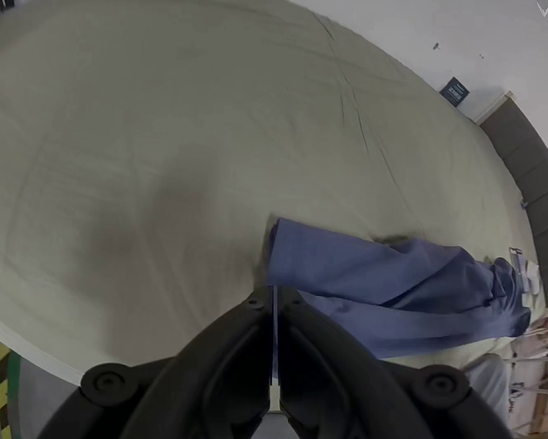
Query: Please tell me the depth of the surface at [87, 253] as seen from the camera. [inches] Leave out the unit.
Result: 5.4
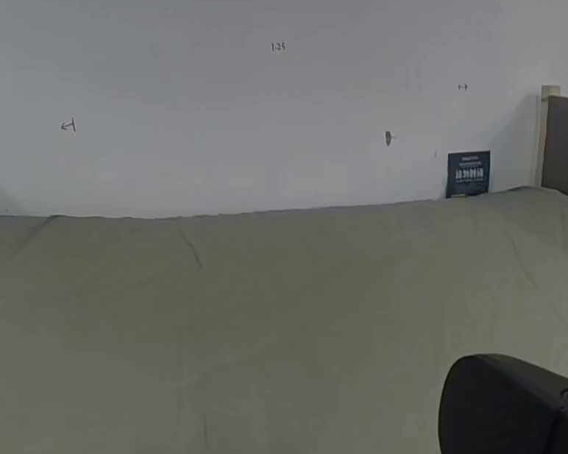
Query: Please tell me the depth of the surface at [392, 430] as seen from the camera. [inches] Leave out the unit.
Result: 19.0
